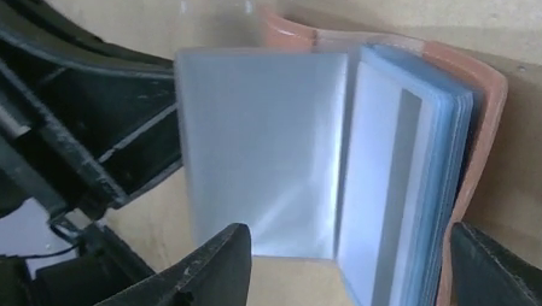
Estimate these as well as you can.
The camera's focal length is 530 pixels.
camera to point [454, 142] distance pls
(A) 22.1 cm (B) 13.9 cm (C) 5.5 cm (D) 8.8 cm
B
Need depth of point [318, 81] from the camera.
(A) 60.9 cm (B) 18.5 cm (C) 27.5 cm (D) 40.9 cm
B
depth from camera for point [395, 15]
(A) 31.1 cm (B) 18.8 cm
B
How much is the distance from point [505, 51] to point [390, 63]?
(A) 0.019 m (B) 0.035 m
B
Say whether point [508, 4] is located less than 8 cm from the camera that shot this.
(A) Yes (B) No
B
